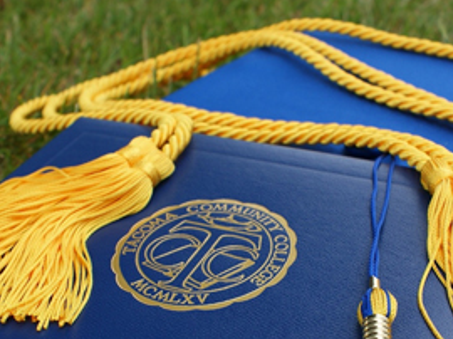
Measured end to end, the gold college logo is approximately 70 millimeters.
